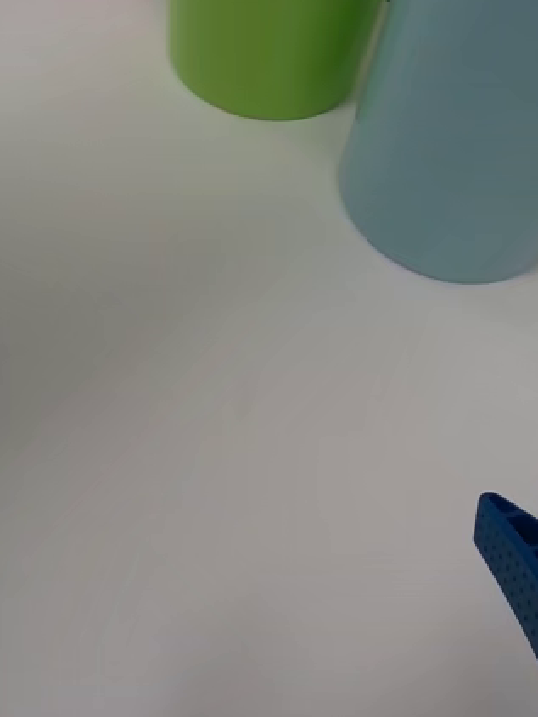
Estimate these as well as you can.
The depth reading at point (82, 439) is 0.343 metres.
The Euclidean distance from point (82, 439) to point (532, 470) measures 0.244 metres.
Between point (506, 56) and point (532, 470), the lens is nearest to point (506, 56).
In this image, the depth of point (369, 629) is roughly 0.324 metres.
